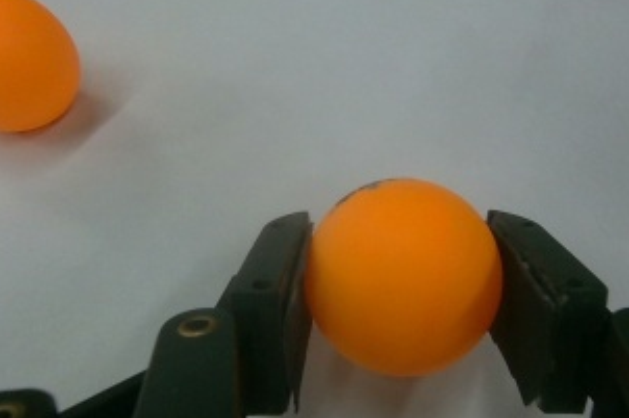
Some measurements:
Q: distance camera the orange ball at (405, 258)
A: 6.7 centimeters
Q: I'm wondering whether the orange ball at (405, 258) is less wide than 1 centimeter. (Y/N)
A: N
